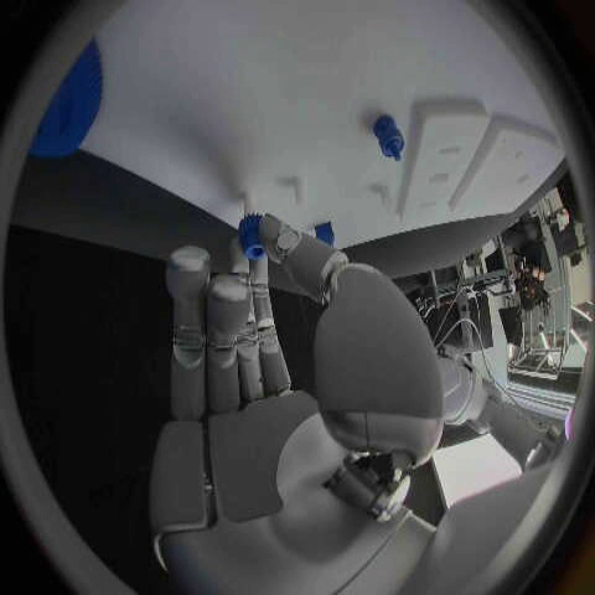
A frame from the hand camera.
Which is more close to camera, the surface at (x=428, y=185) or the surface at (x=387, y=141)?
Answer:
the surface at (x=387, y=141)
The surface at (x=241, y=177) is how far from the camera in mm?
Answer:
approximately 101 mm
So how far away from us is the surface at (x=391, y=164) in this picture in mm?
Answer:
approximately 94 mm
